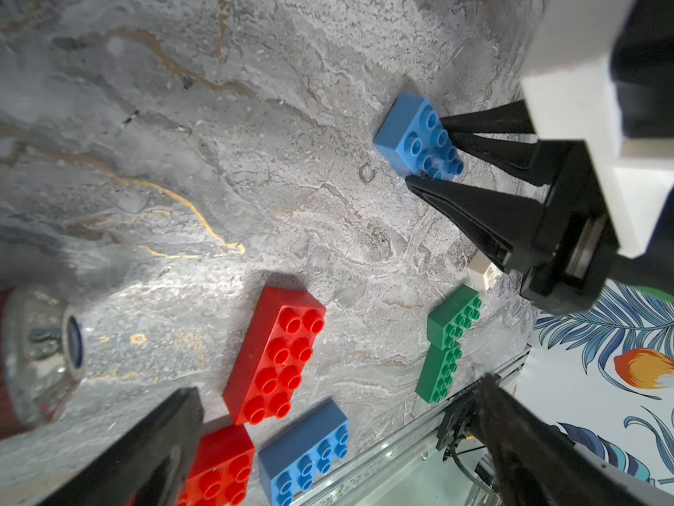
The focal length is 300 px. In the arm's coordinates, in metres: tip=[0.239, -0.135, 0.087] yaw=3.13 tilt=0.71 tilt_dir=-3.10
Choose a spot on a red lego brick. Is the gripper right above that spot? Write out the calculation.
Red lego brick: at (286, 323)
Where the gripper would land: (240, 291)
Gap right in the image ≈ 0.012 m
Gap up in the image ≈ -0.010 m
Image right, in the arm's axes = (cos(yaw), sin(yaw)) = (cos(3.13), sin(3.13)) = (-1.000, 0.012)
Image up, in the arm's axes = (-sin(yaw), cos(yaw)) = (-0.012, -1.000)
Move = gap right * image right + gap up * image up = 0.012 * (-1.000, 0.012) + (-0.010) * (-0.012, -1.000) = (-0.012, 0.010) m
Target = tip + move = (0.239, -0.135) + (-0.012, 0.010) = (0.227, -0.125) m
Distance to move = sqrt((-0.012)^2 + 0.010^2) = 0.016 m
Lined up (within 0.02 m)? 0.016 < 0.02, so yes
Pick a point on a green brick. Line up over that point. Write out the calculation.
Green brick: at (453, 316)
Where the gripper would land: (240, 291)
Gap right in the image ≈ 0.192 m
Gap up in the image ≈ -0.102 m
Image right, in the arm's axes = (cos(yaw), sin(yaw)) = (cos(3.13), sin(3.13)) = (-1.000, 0.012)
Image up, in the arm's axes = (-sin(yaw), cos(yaw)) = (-0.012, -1.000)
Move = gap right * image right + gap up * image up = 0.192 * (-1.000, 0.012) + (-0.102) * (-0.012, -1.000) = (-0.191, 0.104) m
Target = tip + move = (0.239, -0.135) + (-0.191, 0.104) = (0.048, -0.031) m
Distance to move = sqrt((-0.191)^2 + 0.104^2) = 0.217 m
Lined up to begin with (within 0.02 m)? 0.217 >= 0.02, so no
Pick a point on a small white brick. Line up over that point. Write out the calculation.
Small white brick: at (483, 273)
Where the gripper would land: (240, 291)
Gap right in the image ≈ 0.236 m
Gap up in the image ≈ -0.073 m (as if seen from straight overhead; perspective puts the point's pixel above the landing spot)
Image right, in the arm's axes = (cos(yaw), sin(yaw)) = (cos(3.13), sin(3.13)) = (-1.000, 0.012)
Image up, in the arm's axes = (-sin(yaw), cos(yaw)) = (-0.012, -1.000)
Move = gap right * image right + gap up * image up = 0.236 * (-1.000, 0.012) + (-0.073) * (-0.012, -1.000) = (-0.235, 0.076) m
Target = tip + move = (0.239, -0.135) + (-0.235, 0.076) = (0.004, -0.059) m
Distance to move = sqrt((-0.235)^2 + 0.076^2) = 0.247 m
Lined up to begin with (within 0.02 m)? 0.247 >= 0.02, so no
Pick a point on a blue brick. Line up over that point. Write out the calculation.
Blue brick: at (298, 458)
Where the gripper would land: (240, 291)
Gap right in the image ≈ 0.017 m
Gap up in the image ≈ -0.126 m
Image right, in the arm's axes = (cos(yaw), sin(yaw)) = (cos(3.13), sin(3.13)) = (-1.000, 0.012)
Image up, in the arm's axes = (-sin(yaw), cos(yaw)) = (-0.012, -1.000)
Move = gap right * image right + gap up * image up = 0.017 * (-1.000, 0.012) + (-0.126) * (-0.012, -1.000) = (-0.015, 0.126) m
Target = tip + move = (0.239, -0.135) + (-0.015, 0.126) = (0.224, -0.009) m
Distance to move = sqrt((-0.015)^2 + 0.126^2) = 0.127 m
Lined up to begin with (within 0.02 m)? 0.127 >= 0.02, so no
